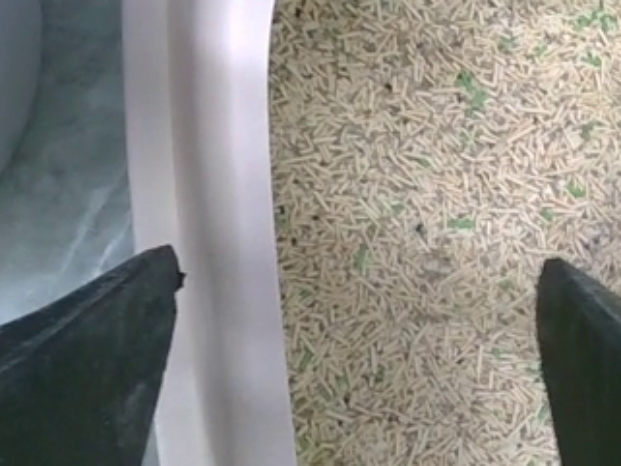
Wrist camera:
What's the camera's distance to point column 101, row 256?
Options: 0.292 metres | 0.170 metres | 0.870 metres | 0.504 metres
0.292 metres
How far does the camera sit from point column 347, row 372?
Options: 0.621 metres | 0.294 metres | 0.427 metres
0.294 metres
Does point column 376, row 281 or point column 262, row 99 sit farther from the camera?
Options: point column 376, row 281 | point column 262, row 99
point column 376, row 281
